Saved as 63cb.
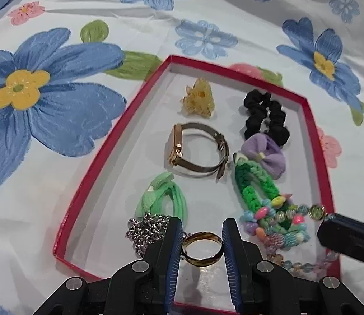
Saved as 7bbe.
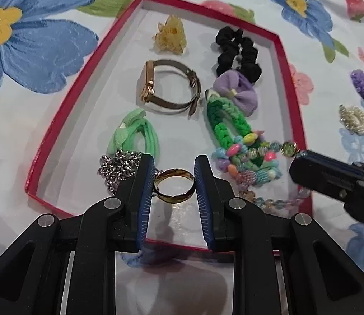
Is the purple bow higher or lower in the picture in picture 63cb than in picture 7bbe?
lower
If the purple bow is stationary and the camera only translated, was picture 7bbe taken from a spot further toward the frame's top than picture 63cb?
no
